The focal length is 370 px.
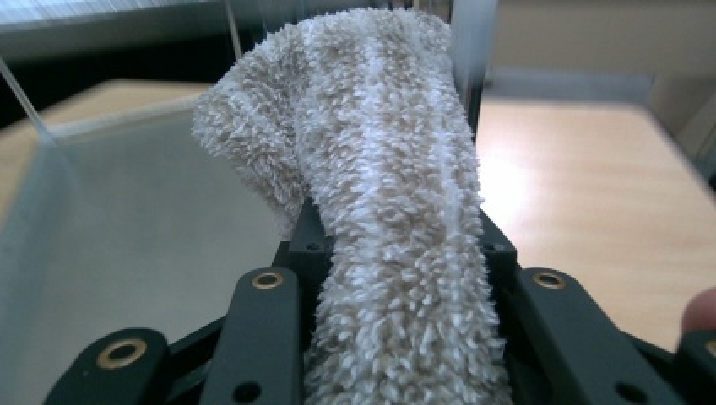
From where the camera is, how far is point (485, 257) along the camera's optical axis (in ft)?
0.25

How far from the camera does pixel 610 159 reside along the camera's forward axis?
0.35 metres

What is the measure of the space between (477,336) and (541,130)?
0.40 meters

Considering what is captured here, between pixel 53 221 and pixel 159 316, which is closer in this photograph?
pixel 159 316

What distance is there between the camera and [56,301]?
0.844ft

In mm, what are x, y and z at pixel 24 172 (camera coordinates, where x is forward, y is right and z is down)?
(399, -364, -32)

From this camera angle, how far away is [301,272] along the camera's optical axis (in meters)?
0.07

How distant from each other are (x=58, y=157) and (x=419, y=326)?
0.51 meters

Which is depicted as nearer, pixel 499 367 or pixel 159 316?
pixel 499 367

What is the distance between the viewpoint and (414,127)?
0.08 metres

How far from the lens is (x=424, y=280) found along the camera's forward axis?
6.7 cm

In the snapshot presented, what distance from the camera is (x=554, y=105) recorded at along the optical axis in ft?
1.50

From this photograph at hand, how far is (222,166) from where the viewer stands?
38.6cm

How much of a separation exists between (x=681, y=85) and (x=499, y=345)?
2.15m

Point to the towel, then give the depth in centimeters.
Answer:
[397, 210], 7.2 centimeters

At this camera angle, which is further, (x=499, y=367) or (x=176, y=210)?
(x=176, y=210)

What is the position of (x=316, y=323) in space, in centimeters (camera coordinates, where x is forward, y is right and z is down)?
(7.1, -0.8, 2.4)
